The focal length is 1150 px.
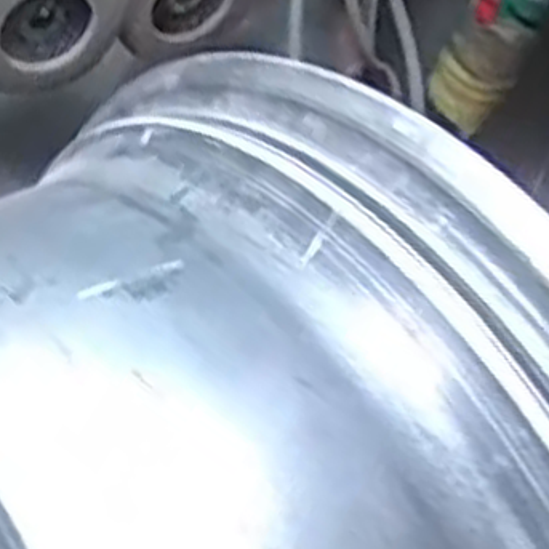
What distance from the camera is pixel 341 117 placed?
38.7 cm

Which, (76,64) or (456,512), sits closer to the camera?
(456,512)

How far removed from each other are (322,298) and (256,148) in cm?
7.1

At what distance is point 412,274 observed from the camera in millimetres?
343

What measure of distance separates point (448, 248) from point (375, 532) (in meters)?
0.093

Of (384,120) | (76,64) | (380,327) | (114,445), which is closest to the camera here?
(114,445)

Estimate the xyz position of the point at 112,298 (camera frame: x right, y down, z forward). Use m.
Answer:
(-0.048, 0.007, 0.344)

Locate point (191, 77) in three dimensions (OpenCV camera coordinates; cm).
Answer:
(-3.3, -7.6, 45.5)

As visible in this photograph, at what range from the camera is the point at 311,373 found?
32.7 cm

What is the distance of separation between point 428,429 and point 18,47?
42.2cm

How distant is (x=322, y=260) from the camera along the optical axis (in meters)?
0.355

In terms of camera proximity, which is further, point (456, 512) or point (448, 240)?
point (448, 240)

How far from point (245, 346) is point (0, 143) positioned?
42.9cm

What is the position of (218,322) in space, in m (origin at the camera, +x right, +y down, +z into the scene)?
(-0.017, 0.014, 0.341)

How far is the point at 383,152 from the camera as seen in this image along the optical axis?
1.230 ft

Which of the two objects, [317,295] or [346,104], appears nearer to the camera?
[317,295]

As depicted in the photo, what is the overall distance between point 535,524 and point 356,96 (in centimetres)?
15.1

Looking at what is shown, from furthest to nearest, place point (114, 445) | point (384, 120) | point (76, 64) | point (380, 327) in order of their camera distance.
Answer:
point (76, 64)
point (384, 120)
point (380, 327)
point (114, 445)

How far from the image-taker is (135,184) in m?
0.404

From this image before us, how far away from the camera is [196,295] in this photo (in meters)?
0.349

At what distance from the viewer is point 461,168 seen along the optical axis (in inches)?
14.08

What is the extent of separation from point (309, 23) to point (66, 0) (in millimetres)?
197

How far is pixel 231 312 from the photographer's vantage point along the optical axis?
34.4cm
